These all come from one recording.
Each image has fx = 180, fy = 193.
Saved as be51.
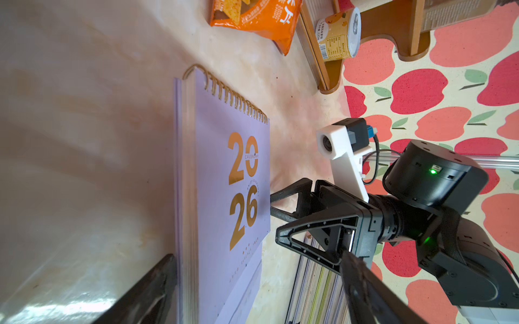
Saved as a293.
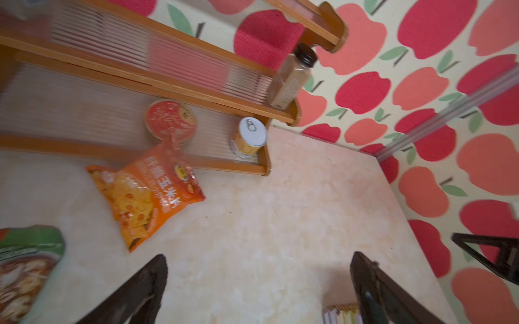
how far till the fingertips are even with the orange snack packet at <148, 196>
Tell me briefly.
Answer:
Estimated 6.3 inches.
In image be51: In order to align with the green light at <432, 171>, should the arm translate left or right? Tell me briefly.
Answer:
Easy: right.
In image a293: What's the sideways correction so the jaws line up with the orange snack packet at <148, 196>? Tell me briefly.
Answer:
Close to 6.4 inches to the left.
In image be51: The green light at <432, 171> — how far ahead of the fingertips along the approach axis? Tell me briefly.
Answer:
Close to 3.4 inches.
